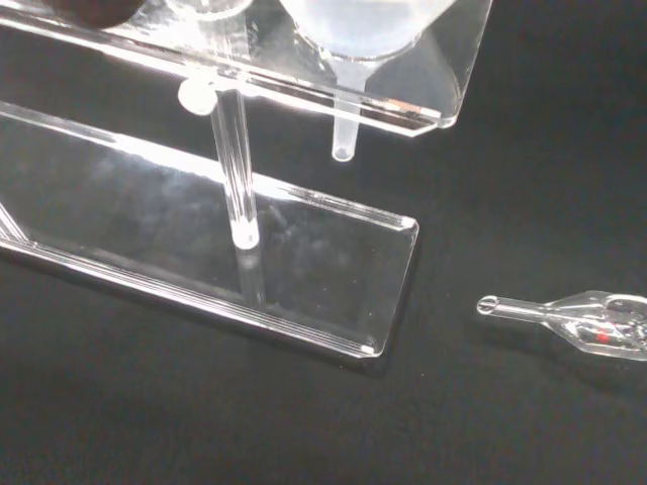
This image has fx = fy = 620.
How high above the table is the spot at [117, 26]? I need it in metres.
0.187 metres
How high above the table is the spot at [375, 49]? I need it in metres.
0.191 metres
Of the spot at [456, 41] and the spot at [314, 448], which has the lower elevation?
the spot at [314, 448]
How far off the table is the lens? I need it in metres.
0.337 metres
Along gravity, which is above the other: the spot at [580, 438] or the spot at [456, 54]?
the spot at [456, 54]
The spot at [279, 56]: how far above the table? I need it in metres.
0.186 metres
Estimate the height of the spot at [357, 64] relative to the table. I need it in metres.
0.187 metres
